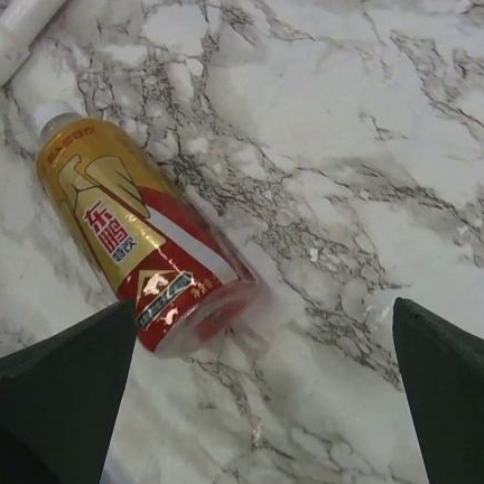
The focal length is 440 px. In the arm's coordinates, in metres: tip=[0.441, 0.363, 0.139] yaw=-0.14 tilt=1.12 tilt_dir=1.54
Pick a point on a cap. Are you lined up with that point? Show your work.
Cap: pixel (53, 109)
Spot straight below the gripper: (317, 330)
Gap right in the picture ≈ -0.157 m
Gap up in the picture ≈ 0.141 m
Picture right, in the arm's axes = (cos(yaw), sin(yaw)) = (cos(-0.14), sin(-0.14)) = (0.990, -0.140)
Picture up, in the arm's axes = (-sin(yaw), cos(yaw)) = (0.140, 0.990)
Move = gap right × picture right + gap up × picture up = -0.157 × (0.990, -0.140) + 0.141 × (0.140, 0.990) = (-0.136, 0.162) m
Target = tip + move = (0.441, 0.363) + (-0.136, 0.162) = (0.305, 0.525) m
Length of the move = √((-0.136)² + 0.162²) = 0.212 m
Lined up (within 0.02 m)? 0.212 ≥ 0.02, so no
